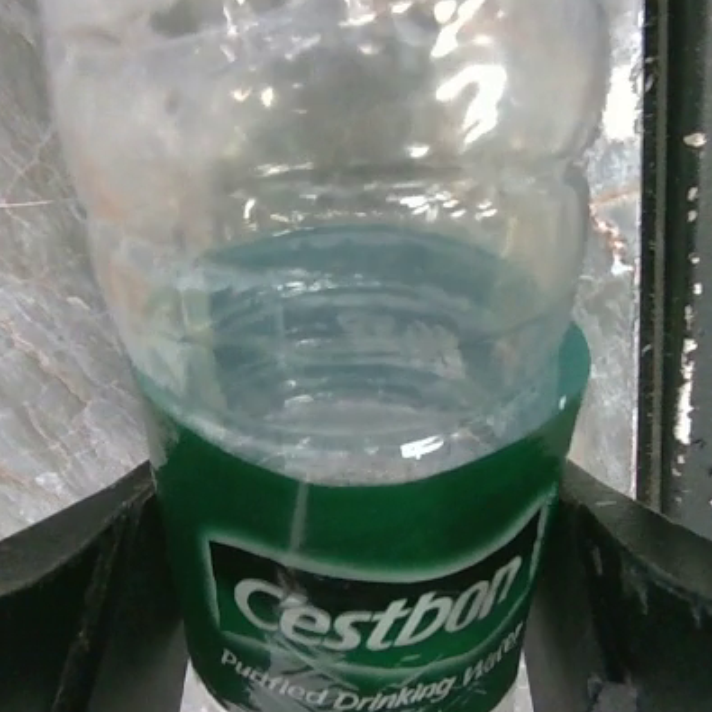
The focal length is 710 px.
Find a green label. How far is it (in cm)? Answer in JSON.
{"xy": [354, 615], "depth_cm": 8.8}
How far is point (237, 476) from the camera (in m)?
0.084
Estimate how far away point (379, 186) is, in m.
0.113
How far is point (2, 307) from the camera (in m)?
0.146
